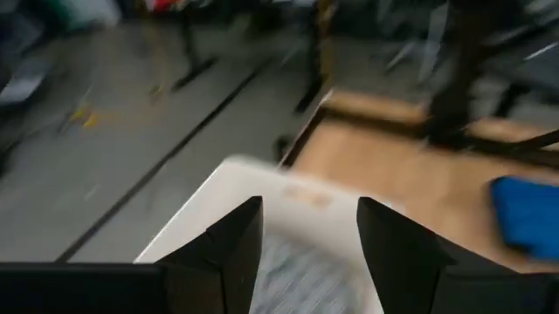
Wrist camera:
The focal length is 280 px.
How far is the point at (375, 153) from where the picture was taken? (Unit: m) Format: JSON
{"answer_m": 0.791}
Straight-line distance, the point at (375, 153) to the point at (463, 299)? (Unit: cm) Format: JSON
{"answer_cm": 77.4}
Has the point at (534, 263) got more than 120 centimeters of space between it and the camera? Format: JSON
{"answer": false}
